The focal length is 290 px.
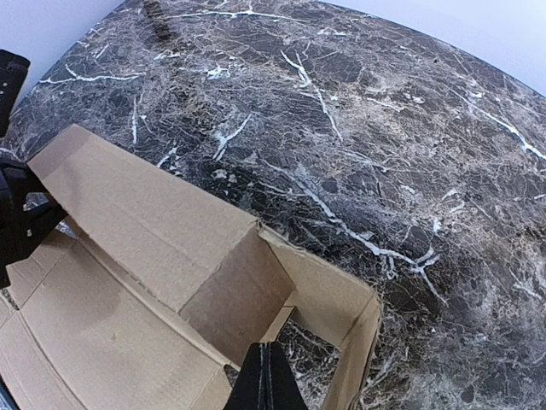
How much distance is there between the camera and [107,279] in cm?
19.7

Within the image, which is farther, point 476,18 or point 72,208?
point 476,18

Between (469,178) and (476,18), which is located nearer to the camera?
(469,178)

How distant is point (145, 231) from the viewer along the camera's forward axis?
120 millimetres

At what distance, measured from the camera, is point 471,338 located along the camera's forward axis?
0.205 meters

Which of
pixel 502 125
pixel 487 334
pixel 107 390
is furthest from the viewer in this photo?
pixel 502 125

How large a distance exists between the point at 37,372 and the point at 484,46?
698mm

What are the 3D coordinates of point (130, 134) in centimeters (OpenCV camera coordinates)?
(-16.8, -8.9, 33.3)

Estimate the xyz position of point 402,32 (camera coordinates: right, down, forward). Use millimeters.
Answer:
(217, -275, 371)

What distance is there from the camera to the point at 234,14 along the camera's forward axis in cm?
42.1

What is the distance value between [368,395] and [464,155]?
0.892 ft

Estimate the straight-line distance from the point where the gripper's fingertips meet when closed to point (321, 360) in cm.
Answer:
15.3

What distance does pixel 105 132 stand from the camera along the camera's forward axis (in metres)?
0.340

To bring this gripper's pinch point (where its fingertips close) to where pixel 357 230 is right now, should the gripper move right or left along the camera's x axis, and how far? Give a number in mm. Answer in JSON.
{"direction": "right", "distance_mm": 85}

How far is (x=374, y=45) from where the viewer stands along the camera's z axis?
35.9cm

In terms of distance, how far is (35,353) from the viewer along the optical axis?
0.532ft

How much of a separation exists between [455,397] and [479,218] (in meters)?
0.180

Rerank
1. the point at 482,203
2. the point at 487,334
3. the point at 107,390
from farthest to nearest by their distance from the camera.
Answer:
1. the point at 482,203
2. the point at 487,334
3. the point at 107,390

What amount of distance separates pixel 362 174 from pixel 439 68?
231mm

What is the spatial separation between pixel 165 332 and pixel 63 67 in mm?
549

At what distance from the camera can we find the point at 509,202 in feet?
0.821

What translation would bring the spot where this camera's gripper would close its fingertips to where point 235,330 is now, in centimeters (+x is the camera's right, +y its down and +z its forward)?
(-1.3, 0.1, 2.3)

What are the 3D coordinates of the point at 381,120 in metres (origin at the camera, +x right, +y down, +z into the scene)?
(0.132, -0.096, 0.305)

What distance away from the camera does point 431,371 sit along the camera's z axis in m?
0.200

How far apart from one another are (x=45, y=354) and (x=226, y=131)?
0.927ft

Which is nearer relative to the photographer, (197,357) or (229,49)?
(197,357)

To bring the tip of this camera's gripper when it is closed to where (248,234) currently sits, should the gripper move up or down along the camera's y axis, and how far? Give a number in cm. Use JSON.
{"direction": "up", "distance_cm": 4.0}
